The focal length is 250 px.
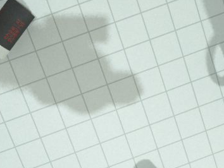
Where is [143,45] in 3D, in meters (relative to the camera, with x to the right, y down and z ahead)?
(0.038, -0.047, 0.320)

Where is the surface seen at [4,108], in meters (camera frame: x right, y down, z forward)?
(-0.133, 0.031, 0.299)

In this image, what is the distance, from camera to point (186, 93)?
0.33 metres

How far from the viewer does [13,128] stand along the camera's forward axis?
0.989 feet

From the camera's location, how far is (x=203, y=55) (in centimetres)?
33.1

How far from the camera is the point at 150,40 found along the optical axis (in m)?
0.32

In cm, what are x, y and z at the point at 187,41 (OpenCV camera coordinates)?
(9.3, -5.3, 32.8)

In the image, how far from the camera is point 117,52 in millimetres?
316

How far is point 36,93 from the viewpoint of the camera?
0.30 metres

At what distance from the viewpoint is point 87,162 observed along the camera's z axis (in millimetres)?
316

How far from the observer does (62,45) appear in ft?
1.00

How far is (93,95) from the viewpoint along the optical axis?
0.31m
